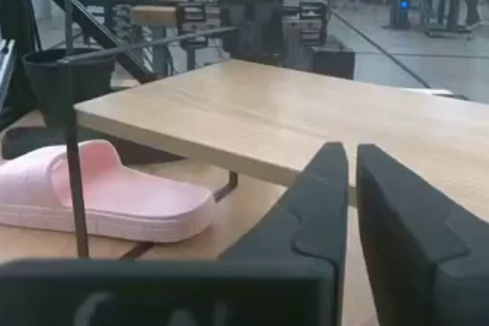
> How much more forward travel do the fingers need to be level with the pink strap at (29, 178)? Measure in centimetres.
Approx. 27.7 centimetres.
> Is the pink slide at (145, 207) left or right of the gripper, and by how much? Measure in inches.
6.1 inches left to line up with the pink slide at (145, 207).
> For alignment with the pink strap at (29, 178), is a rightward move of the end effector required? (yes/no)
No
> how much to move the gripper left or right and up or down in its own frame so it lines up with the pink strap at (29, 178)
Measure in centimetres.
To line the gripper up with the pink strap at (29, 178) in its own frame, it should move 25.8 centimetres left and 15.9 centimetres down.
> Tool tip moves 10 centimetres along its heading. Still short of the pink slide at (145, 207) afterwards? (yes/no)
Yes
